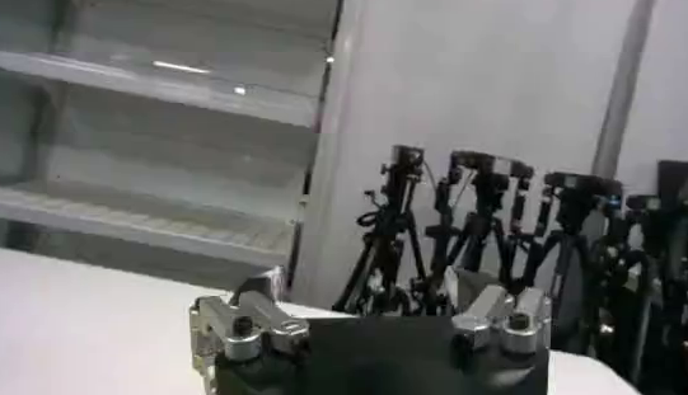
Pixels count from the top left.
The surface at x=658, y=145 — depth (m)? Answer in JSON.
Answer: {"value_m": 1.58}
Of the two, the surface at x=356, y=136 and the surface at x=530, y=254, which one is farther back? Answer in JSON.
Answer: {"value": "surface at x=356, y=136"}
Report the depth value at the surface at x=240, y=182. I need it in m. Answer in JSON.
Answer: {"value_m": 1.42}
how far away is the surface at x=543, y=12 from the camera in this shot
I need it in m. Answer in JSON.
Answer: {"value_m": 1.51}
